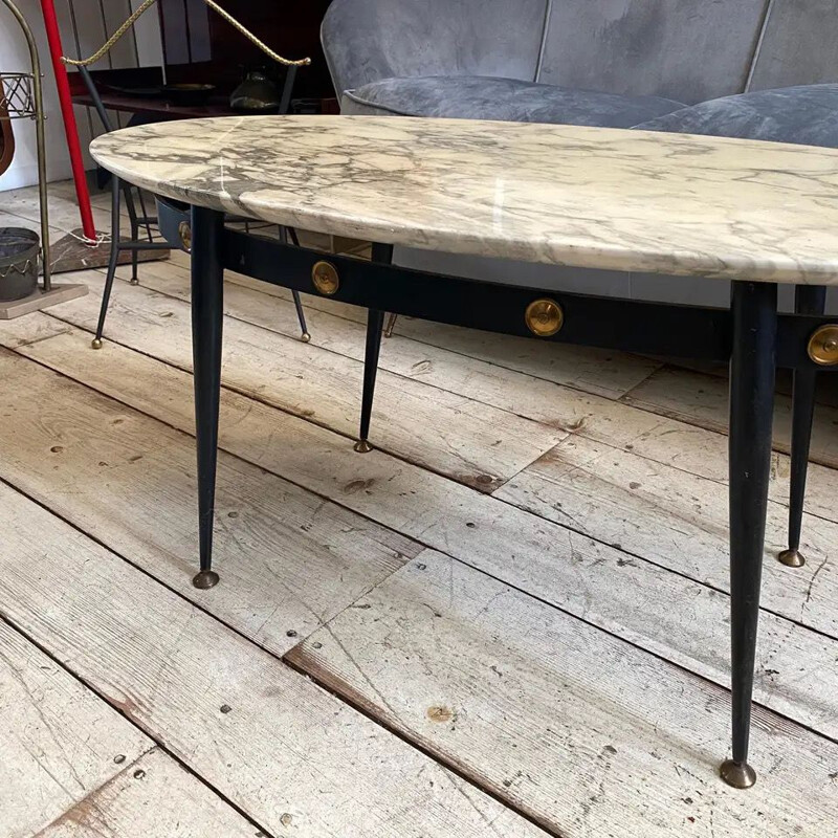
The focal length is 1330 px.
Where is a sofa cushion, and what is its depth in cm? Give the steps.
Pixel: (500, 101)
Edges: (346, 94), (682, 107)
Size in the image = √((682 - 346)² + (107 - 94)²) = 336 px
True size ≈ 61.7 cm
Depth = focal length × true size / size in the image = 1330 × 61.7 / 336 = 244.2 cm
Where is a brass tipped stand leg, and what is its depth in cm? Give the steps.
Pixel: (802, 423)
Edges: (792, 566), (813, 285)
Size in the image = √((813 - 792)² + (566 - 285)²) = 282 px
True size ≈ 37.1 cm
Depth = focal length × true size / size in the image = 1330 × 37.1 / 282 = 175.0 cm
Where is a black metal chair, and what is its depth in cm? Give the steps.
Pixel: (146, 224)
Edges: (79, 69), (305, 342)
Size in the image = √((305 - 79)² + (342 - 69)²) = 354 px
True size ≈ 67.3 cm
Depth = focal length × true size / size in the image = 1330 × 67.3 / 354 = 252.9 cm
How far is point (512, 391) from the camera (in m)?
2.330
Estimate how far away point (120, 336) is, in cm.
257.1
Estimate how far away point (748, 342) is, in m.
1.426
